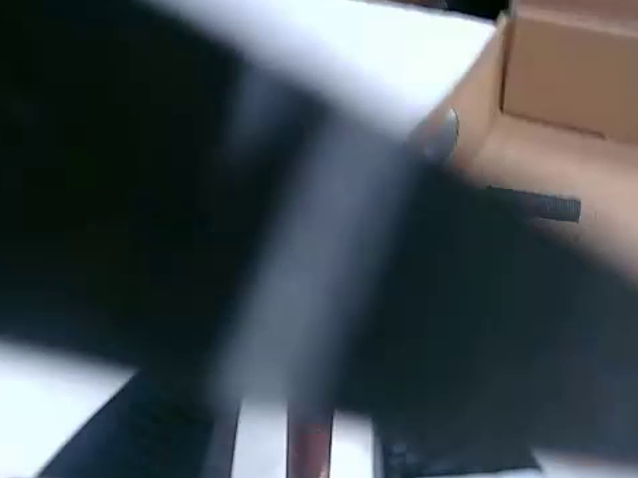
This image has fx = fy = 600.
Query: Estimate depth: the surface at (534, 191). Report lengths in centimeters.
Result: The camera is 34.1 centimeters from the surface at (534, 191).
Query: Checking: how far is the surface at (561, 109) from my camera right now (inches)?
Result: About 14.4 inches from the camera.
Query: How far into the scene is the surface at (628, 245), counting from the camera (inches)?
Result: It's 12.0 inches away.
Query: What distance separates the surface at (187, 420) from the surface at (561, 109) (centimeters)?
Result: roughly 33.6 centimeters
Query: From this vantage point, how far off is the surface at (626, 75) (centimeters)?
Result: Around 33.2 centimeters.
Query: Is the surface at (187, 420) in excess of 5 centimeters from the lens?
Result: Yes
